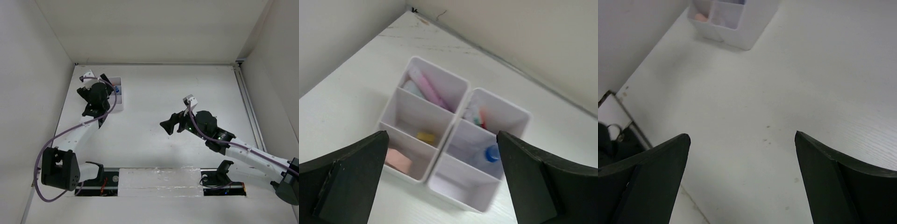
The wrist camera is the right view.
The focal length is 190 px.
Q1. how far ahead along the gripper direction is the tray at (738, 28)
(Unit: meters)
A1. About 0.308 m.

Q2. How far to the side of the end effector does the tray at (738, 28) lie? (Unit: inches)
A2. It comes to 0.6 in left.

